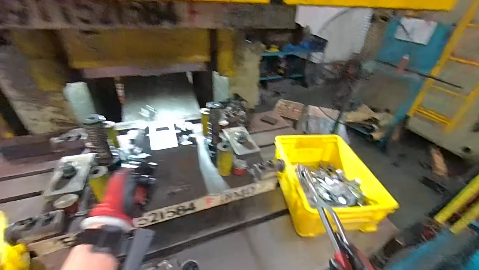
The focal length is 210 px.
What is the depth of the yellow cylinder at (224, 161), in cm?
60.2
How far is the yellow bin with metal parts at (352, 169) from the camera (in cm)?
71.2
